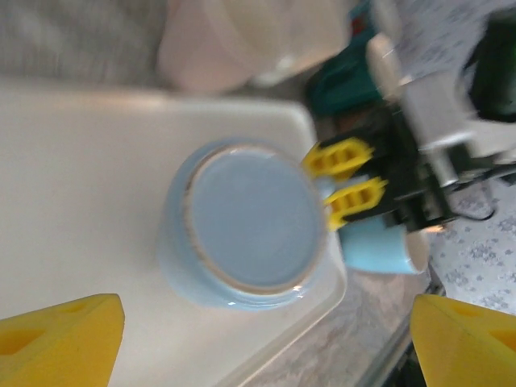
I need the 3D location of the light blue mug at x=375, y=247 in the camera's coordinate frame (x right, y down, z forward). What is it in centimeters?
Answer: [14.6, 6.9, 40.6]
